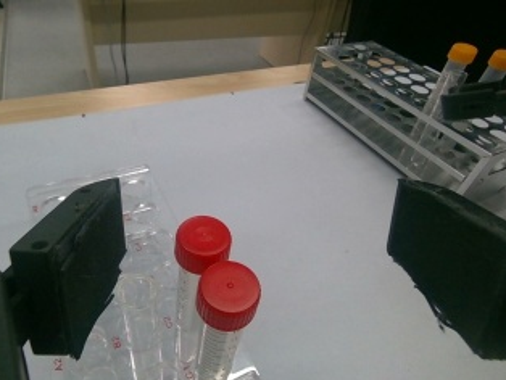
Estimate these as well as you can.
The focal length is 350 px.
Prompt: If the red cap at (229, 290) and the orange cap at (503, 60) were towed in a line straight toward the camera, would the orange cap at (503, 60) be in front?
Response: no

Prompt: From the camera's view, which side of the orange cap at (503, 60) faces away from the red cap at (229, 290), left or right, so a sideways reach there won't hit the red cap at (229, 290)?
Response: right

